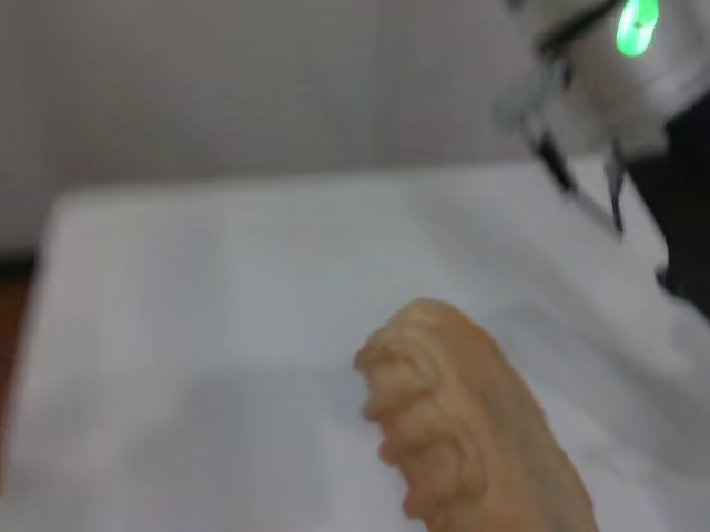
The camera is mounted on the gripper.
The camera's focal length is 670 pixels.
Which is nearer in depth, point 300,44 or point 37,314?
point 37,314
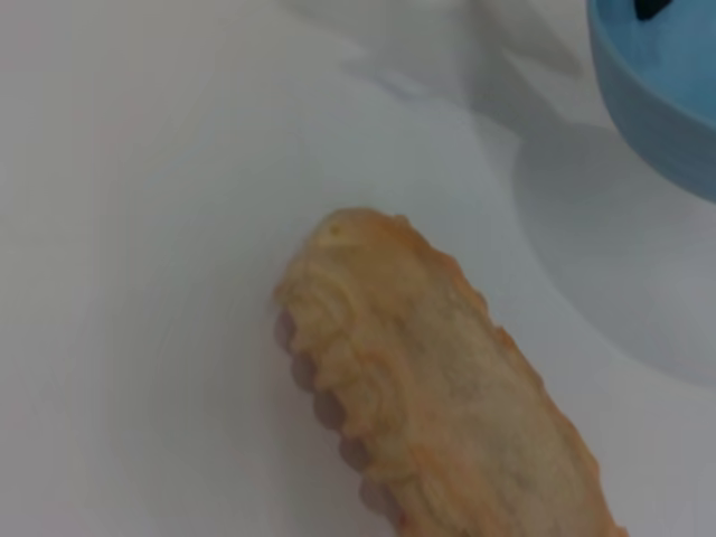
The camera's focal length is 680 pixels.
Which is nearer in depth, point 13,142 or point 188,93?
point 13,142
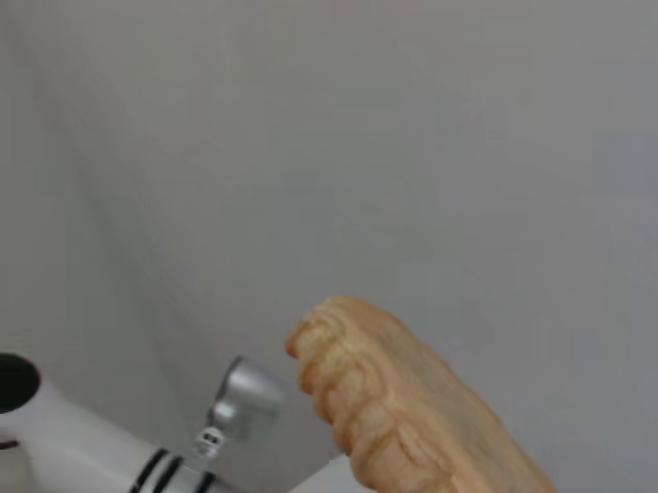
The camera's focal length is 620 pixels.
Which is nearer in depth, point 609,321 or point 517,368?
point 609,321
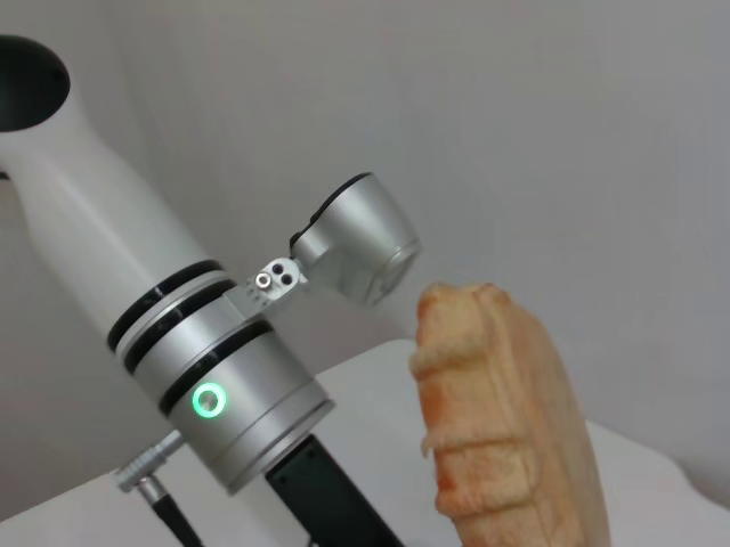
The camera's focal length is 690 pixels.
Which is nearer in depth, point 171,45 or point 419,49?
point 419,49
